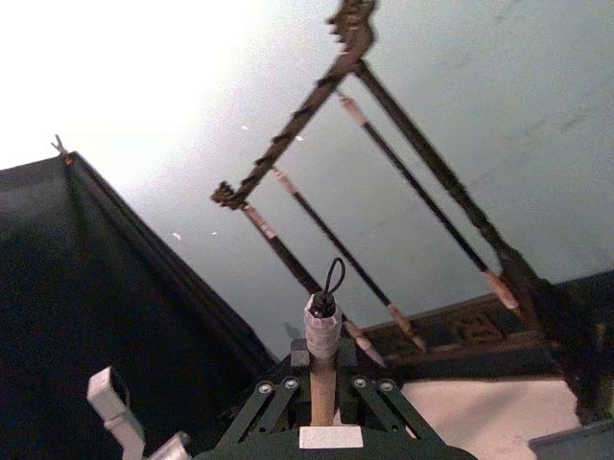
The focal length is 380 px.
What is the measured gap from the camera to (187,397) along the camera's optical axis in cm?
98.7

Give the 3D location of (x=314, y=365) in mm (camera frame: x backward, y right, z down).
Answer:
(-149, 4, 54)

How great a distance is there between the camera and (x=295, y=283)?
834 millimetres

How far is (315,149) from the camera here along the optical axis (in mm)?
576

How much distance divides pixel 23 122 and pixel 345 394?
53.34 inches

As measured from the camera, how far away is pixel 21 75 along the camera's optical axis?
41.01 inches

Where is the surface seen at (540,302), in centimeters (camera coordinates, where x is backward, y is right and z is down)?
(-29.4, 18.5, 5.7)

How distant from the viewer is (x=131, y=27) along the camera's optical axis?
0.674 m

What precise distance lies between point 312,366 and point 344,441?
0.056m

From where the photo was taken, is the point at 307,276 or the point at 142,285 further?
the point at 142,285

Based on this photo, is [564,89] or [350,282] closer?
[564,89]

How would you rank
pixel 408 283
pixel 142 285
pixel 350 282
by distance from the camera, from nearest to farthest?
1. pixel 408 283
2. pixel 350 282
3. pixel 142 285

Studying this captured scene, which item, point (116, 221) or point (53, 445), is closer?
point (53, 445)

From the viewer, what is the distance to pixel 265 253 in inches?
32.92

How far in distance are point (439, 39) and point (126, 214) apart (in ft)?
3.283

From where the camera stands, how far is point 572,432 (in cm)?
23.9

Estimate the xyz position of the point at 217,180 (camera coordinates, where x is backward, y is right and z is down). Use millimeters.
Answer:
(-784, -181, -103)

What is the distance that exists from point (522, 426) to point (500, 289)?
0.132 meters

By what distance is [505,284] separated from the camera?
304mm

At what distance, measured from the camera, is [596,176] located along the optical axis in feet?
1.230

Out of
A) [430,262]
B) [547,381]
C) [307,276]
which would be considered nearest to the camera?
[547,381]

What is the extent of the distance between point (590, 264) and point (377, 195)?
26.9 centimetres

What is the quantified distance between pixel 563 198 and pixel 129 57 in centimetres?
76.4
